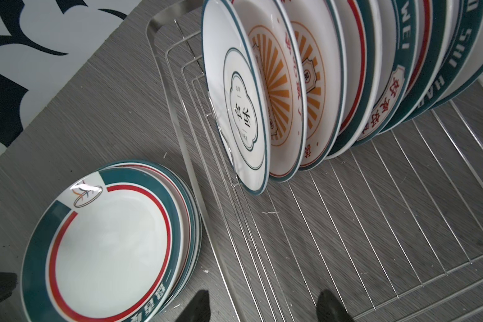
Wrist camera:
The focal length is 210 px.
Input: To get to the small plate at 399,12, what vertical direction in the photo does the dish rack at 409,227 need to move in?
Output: Up
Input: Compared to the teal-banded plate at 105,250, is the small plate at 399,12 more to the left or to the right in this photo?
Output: Right
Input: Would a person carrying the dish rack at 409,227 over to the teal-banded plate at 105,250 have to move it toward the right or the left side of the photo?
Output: Left
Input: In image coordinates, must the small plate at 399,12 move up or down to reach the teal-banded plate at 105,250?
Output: Down
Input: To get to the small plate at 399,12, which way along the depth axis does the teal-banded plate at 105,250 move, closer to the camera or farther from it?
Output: Closer
